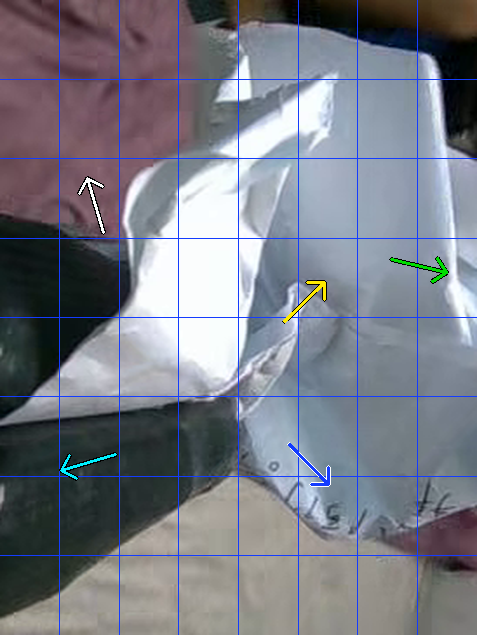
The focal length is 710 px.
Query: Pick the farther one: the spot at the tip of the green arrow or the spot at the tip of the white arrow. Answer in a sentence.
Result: Between the spot at the tip of the green arrow and the spot at the tip of the white arrow, the one lying at greater depth is the spot at the tip of the white arrow.
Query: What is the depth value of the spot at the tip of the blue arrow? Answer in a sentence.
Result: The distance between the lens and the spot at the tip of the blue arrow is 105 mm.
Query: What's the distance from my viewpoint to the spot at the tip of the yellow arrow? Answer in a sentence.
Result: The camera is separated from the spot at the tip of the yellow arrow by 102 mm.
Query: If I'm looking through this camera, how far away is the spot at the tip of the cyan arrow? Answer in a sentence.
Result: Measured from the camera, the spot at the tip of the cyan arrow is 58 mm away.
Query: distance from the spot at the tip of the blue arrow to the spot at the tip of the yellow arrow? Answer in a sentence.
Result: The spot at the tip of the blue arrow and the spot at the tip of the yellow arrow are 30 mm apart.
